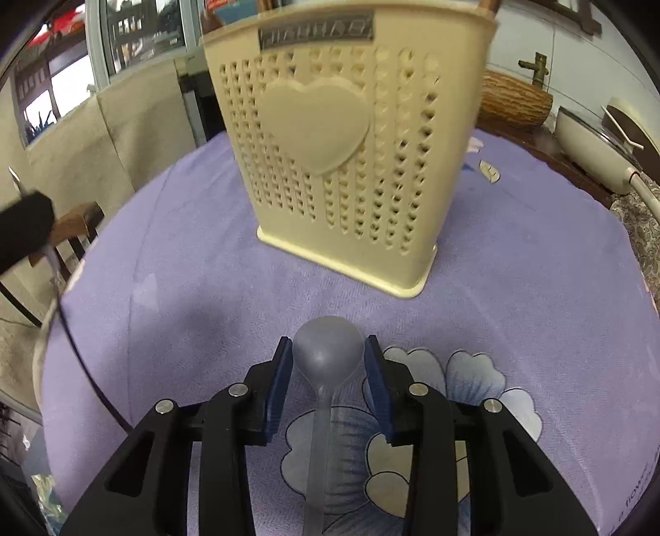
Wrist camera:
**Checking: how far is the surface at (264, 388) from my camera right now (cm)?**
8.1 centimeters from the camera.

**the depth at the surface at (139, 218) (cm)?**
Somewhere near 23.4 centimeters.

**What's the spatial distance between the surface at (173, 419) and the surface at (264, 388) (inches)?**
The distance is about 1.4 inches.

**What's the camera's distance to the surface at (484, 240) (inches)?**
Roughly 7.2 inches from the viewpoint.

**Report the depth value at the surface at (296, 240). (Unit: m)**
I'd estimate 0.174 meters.

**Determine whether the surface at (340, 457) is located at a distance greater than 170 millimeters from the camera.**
no

